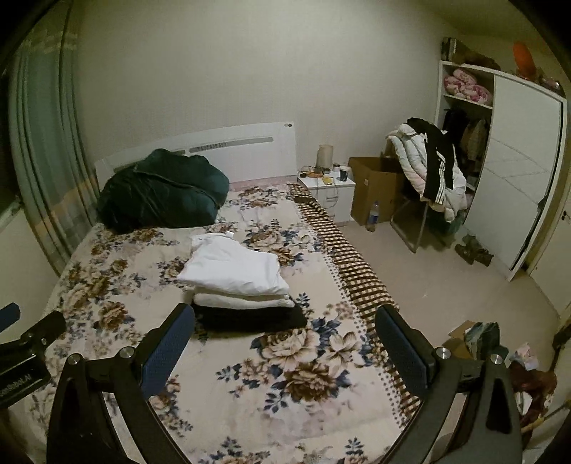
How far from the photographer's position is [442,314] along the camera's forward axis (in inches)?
48.93

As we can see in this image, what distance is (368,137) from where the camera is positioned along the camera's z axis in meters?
1.899

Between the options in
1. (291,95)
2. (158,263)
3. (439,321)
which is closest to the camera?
(158,263)

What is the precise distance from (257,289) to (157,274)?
58.1 cm

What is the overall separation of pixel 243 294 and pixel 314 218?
2.637 feet

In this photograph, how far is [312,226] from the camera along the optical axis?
4.010ft

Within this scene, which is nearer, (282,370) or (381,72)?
(282,370)

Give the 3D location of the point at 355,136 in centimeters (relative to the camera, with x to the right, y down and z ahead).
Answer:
(68.7, -102.0, 187.0)

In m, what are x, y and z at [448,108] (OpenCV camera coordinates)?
(2.042, -1.661, 1.753)

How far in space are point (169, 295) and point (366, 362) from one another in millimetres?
781

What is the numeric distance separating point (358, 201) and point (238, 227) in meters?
1.309

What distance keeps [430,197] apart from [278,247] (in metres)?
1.280

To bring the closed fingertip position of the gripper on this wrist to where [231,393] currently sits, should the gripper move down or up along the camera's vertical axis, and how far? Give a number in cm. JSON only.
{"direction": "down", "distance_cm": 41.0}

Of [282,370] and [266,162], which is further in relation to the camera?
[266,162]

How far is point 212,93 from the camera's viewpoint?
4.404 ft

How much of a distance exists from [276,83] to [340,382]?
1.918 meters

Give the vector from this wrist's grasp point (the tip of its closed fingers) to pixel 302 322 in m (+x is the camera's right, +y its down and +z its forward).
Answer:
(0.060, 0.231, 0.578)

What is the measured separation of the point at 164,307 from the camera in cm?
75.1

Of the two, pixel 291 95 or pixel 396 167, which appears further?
pixel 396 167

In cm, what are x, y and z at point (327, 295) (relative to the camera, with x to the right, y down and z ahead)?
(16.7, 20.4, 82.6)

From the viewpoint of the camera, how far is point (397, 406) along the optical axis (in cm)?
46.3

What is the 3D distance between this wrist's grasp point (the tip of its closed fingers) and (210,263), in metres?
0.522

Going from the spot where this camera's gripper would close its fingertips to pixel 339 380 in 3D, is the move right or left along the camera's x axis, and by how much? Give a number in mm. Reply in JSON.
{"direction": "right", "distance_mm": 167}

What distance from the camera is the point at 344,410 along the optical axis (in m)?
0.482

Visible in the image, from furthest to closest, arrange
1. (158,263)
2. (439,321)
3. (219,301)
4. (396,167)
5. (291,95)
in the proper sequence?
(396,167), (291,95), (439,321), (158,263), (219,301)

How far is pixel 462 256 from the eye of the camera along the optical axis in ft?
5.629

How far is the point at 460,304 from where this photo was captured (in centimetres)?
128.9
